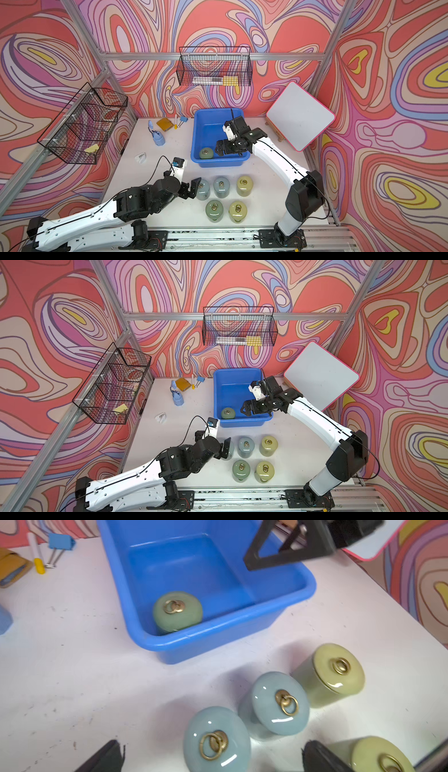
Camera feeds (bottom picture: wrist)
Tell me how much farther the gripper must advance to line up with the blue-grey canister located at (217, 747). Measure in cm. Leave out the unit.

7.6

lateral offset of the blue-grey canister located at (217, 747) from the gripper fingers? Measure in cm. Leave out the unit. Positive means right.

0.5

